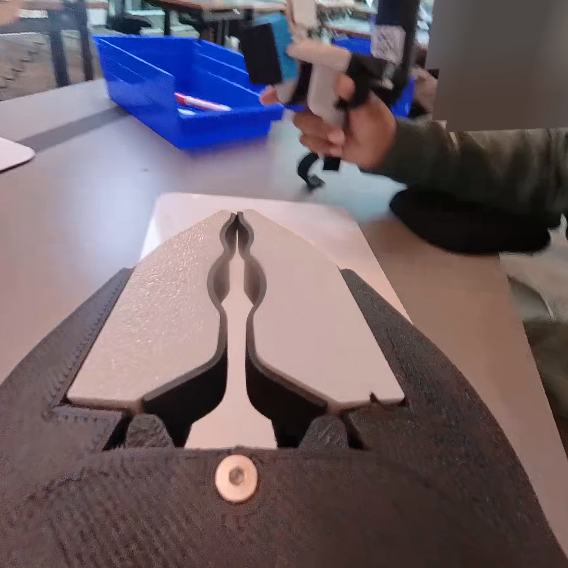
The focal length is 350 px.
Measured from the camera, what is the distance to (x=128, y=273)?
91mm

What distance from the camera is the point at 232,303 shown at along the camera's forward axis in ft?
0.936

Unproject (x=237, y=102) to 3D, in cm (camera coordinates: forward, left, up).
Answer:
(61.7, 8.7, 34.2)

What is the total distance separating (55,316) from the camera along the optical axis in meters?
0.239

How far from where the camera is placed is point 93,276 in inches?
10.77

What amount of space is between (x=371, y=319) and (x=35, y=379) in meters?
0.071

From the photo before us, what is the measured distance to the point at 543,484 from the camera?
24.2cm

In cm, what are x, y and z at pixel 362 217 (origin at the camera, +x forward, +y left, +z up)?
(43.1, -9.2, 8.2)

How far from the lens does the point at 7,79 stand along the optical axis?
100.30 inches

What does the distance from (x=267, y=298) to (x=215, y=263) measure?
2.0 cm

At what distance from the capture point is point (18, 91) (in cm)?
239.4

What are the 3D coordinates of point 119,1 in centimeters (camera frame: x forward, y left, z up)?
(357.3, 195.9, 337.2)

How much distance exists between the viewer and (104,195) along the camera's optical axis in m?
0.359

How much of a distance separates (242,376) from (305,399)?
0.179 m

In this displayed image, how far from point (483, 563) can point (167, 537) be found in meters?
0.039

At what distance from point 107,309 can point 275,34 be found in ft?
0.922

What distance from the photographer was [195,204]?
15.00 inches
